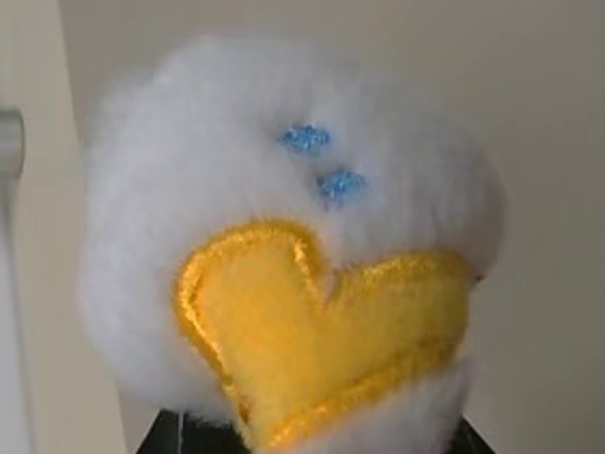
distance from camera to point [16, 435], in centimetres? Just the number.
58.5
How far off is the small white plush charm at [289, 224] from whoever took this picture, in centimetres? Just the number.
6.8
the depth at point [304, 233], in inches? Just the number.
2.7
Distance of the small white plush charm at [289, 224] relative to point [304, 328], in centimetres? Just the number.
0.9
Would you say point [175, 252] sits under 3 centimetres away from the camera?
no
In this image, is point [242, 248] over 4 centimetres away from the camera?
yes
